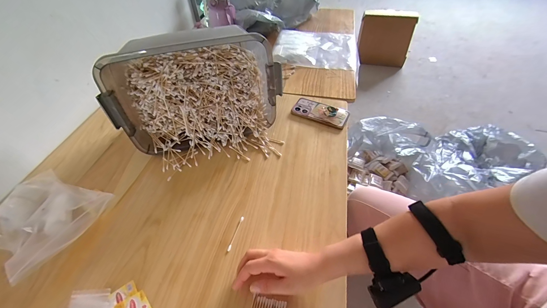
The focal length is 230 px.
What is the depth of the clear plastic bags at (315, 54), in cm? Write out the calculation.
Edges: (277, 39), (358, 63)
Actual size across the line of sight ≈ 34.8 cm
Apparent size = √((358 - 277)² + (63 - 39)²) = 84 px
Distance = focal length · actual size / apparent size = 230 · 34.8 / 84 = 95.3 cm
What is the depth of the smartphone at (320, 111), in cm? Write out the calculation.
Edges: (294, 104), (347, 120)
Actual size across the line of sight ≈ 16.4 cm
Apparent size = √((347 - 294)² + (120 - 104)²) = 55 px
Distance = focal length · actual size / apparent size = 230 · 16.4 / 55 = 68.6 cm
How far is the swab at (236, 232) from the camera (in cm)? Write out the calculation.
Edges: (242, 216), (227, 253)
Actual size across the line of sight ≈ 8.2 cm
Apparent size = √((242 - 227)² + (253 - 216)²) = 40 px
Distance = focal length · actual size / apparent size = 230 · 8.2 / 40 = 47.1 cm
